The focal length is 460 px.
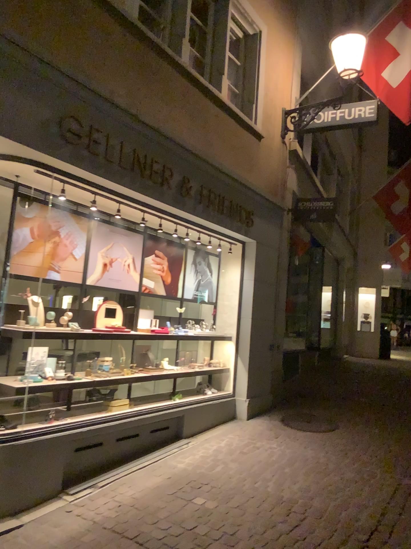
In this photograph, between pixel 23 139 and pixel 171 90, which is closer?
pixel 23 139

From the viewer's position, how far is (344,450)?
461 cm

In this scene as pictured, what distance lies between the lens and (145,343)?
16.3ft

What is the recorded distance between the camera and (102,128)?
11.9 ft

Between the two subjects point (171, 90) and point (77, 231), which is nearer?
point (77, 231)

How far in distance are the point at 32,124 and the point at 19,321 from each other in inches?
60.0

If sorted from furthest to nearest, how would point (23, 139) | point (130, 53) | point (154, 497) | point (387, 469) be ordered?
point (387, 469)
point (130, 53)
point (154, 497)
point (23, 139)

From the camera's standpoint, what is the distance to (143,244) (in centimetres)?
492

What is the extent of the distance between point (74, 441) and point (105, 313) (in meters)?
1.27

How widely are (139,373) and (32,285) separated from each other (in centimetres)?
142

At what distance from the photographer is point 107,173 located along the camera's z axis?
3.68m

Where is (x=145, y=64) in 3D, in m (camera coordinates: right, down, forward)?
(-0.53, -1.83, 4.09)

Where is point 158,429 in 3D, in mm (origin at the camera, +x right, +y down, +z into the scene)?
(-462, 1596, 4547)

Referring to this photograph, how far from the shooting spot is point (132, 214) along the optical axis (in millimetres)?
4461

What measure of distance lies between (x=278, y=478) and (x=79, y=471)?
1.65 m

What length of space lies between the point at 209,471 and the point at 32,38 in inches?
142

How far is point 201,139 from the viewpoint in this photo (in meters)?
4.91

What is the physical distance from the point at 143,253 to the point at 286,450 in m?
2.48

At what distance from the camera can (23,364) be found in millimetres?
3727

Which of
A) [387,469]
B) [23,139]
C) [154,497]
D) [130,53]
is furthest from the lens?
[387,469]

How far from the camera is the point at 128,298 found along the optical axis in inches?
187

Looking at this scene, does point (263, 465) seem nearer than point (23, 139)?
No

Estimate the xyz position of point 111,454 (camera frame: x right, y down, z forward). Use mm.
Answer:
(-818, 1627, 3994)
